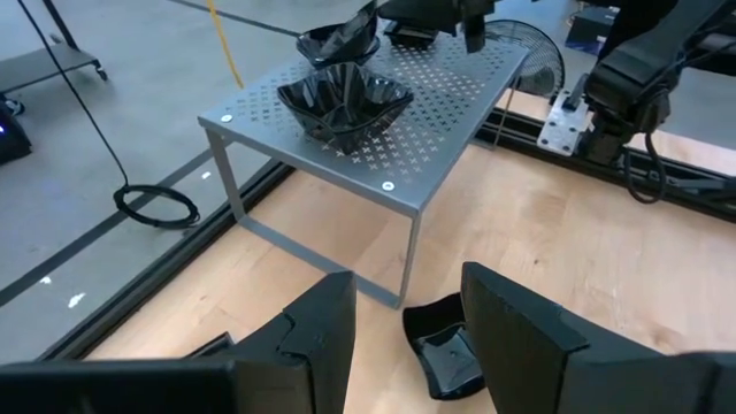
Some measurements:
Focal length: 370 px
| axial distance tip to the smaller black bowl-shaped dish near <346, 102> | 27 centimeters. |
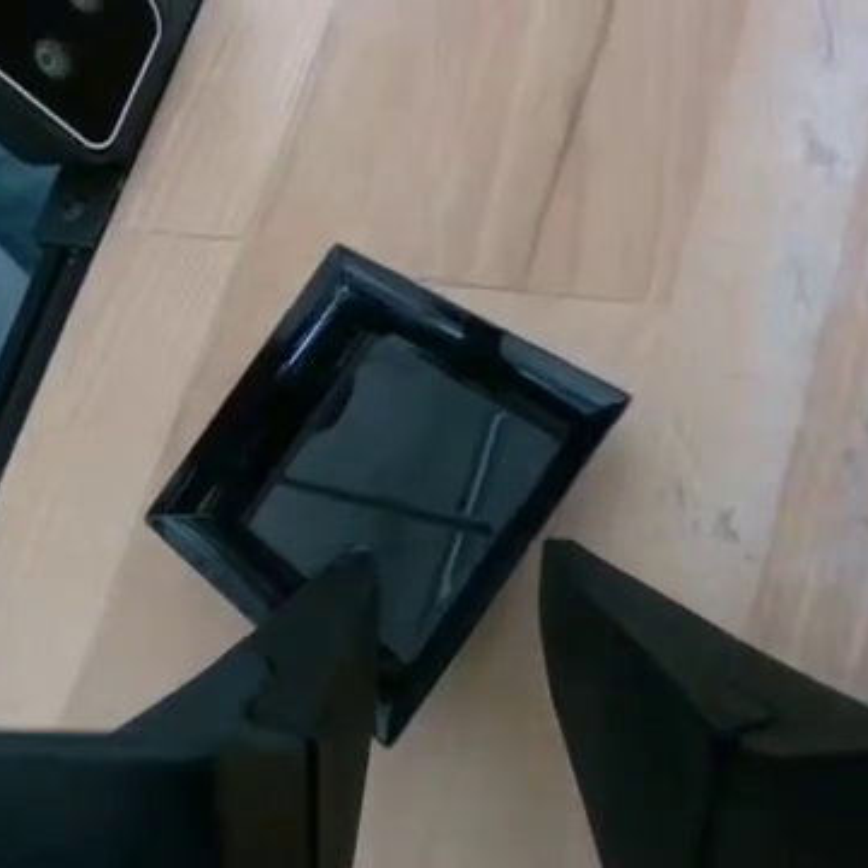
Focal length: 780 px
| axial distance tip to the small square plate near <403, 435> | 4 centimeters. |
